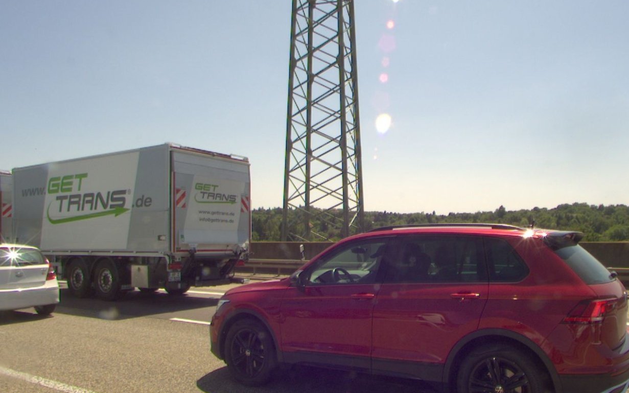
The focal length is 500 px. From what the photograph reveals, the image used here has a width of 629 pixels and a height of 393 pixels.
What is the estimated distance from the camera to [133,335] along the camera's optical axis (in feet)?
27.2

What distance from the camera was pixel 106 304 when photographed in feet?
40.3

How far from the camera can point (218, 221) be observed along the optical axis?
1279 centimetres

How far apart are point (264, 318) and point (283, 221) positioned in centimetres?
4349

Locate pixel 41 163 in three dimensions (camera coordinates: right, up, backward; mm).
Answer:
(-7711, 851, -15159)

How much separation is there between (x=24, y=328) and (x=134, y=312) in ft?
7.13

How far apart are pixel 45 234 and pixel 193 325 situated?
8.02 m

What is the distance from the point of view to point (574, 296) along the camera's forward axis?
351cm

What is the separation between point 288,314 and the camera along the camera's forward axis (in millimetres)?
4923

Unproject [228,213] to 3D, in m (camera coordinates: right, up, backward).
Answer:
(-2.15, -0.43, -13.03)

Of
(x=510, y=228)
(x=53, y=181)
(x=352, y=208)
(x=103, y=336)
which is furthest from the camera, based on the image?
(x=352, y=208)

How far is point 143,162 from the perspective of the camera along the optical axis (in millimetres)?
12396

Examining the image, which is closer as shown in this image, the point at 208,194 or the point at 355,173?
the point at 208,194

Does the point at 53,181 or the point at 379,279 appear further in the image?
the point at 53,181

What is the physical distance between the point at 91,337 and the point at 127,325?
3.47ft

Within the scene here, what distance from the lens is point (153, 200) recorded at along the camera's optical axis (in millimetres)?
12335

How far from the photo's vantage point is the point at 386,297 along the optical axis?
4319 mm

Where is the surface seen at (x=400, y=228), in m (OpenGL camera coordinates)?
(0.82, -0.29, -4.64)

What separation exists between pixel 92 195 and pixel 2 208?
5.13 meters

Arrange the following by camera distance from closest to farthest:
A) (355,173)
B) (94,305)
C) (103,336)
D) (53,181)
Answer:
(103,336) → (94,305) → (53,181) → (355,173)

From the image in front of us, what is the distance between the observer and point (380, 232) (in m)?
4.78

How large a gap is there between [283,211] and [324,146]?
9189 millimetres

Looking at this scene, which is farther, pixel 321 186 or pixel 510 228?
pixel 321 186
